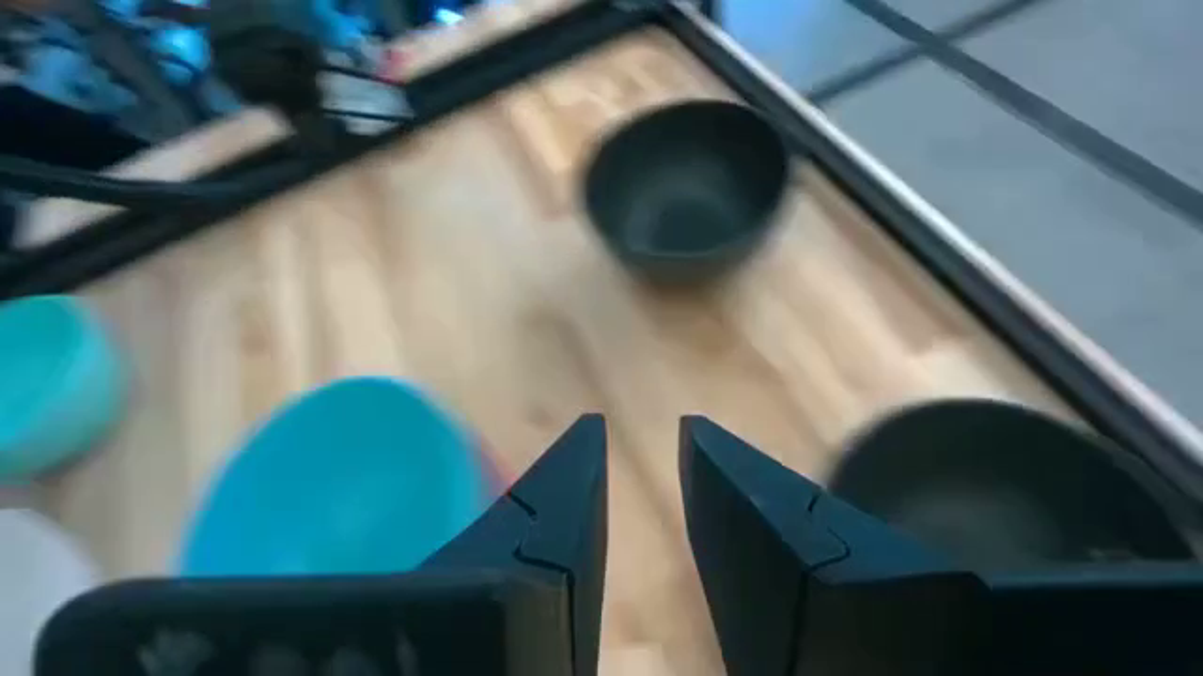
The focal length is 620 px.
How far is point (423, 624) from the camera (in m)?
0.04
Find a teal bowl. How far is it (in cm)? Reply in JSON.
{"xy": [68, 414], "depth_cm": 43.2}
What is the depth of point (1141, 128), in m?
1.46
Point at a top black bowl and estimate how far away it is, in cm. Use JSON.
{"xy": [687, 177], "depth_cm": 46.2}
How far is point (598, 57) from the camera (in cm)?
63.7
